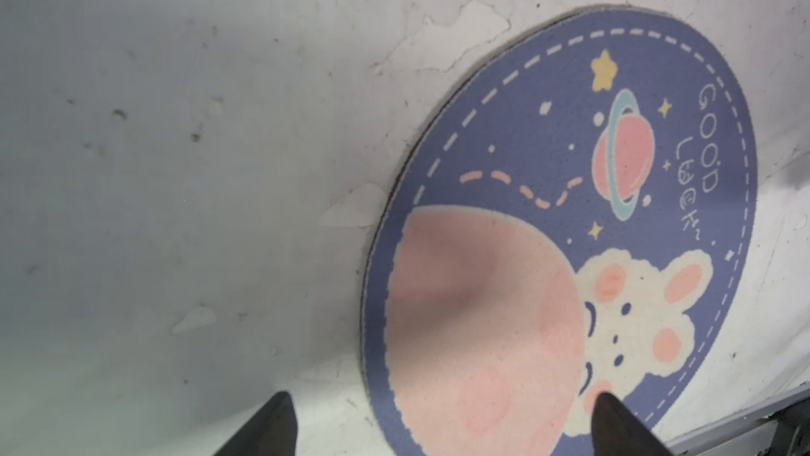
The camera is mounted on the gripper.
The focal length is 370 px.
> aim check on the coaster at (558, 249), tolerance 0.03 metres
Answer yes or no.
no
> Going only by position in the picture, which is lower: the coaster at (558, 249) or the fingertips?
the fingertips
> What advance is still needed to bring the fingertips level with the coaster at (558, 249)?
5.0 centimetres
